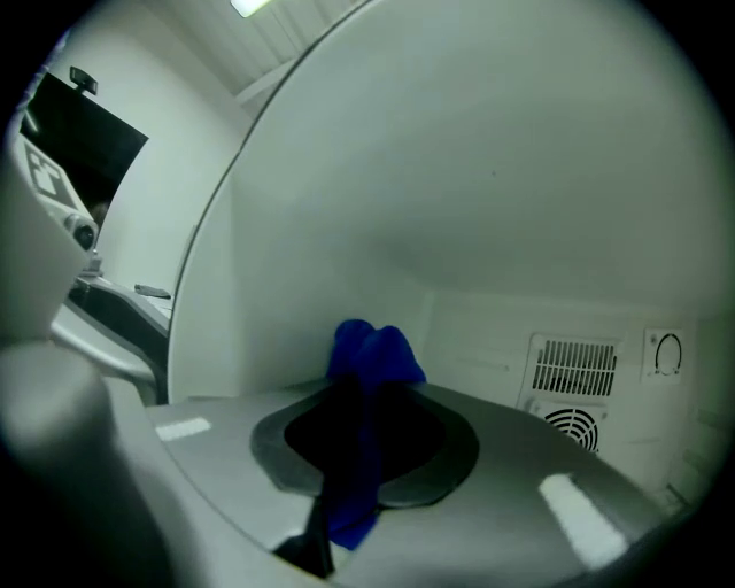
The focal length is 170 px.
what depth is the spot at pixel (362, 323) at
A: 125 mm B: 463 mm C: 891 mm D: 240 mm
A: 125 mm
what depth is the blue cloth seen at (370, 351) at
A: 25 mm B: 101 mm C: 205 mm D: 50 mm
B: 101 mm
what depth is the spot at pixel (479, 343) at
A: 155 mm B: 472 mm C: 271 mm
A: 155 mm
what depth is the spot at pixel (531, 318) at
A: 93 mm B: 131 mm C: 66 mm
B: 131 mm
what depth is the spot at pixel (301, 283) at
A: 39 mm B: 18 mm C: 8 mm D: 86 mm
D: 86 mm
